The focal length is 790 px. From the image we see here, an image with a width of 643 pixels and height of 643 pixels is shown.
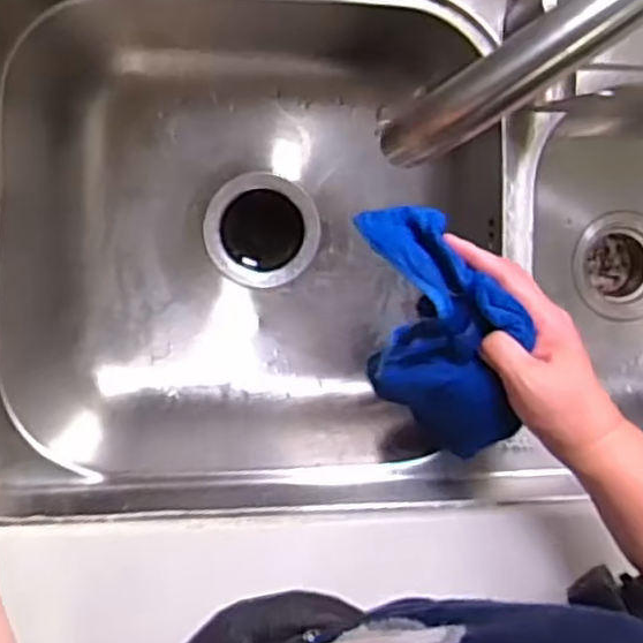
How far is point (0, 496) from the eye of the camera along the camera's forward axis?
57.9cm

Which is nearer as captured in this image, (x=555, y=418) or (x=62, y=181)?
(x=555, y=418)

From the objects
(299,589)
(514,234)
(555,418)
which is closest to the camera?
(555,418)

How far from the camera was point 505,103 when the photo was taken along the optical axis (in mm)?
282

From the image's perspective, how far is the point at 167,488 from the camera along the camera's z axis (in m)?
0.611

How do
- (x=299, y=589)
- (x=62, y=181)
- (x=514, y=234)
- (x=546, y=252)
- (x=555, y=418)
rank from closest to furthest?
(x=555, y=418)
(x=299, y=589)
(x=514, y=234)
(x=62, y=181)
(x=546, y=252)

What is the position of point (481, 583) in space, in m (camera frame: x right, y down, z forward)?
(0.109, 0.173, 0.545)

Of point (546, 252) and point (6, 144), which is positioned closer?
point (6, 144)

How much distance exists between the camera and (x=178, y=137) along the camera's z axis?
738 millimetres

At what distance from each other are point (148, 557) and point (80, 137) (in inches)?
14.28

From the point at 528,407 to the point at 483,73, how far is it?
248 mm

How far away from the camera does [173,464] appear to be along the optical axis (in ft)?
2.445

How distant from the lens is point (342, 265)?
77.2 cm

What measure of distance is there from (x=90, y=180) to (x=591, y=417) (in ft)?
1.594

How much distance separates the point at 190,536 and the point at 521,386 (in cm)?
25.0

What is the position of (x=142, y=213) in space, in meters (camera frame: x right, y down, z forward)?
(-0.167, -0.105, 0.752)

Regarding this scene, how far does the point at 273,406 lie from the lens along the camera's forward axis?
0.766 m

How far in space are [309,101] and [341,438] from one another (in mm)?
320

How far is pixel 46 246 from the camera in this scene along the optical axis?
68.1 cm

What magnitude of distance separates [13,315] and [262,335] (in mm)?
231

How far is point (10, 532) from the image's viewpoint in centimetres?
56.2

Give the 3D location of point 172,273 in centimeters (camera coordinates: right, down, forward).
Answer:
(-14.0, -4.9, 76.1)

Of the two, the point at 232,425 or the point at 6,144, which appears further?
the point at 232,425
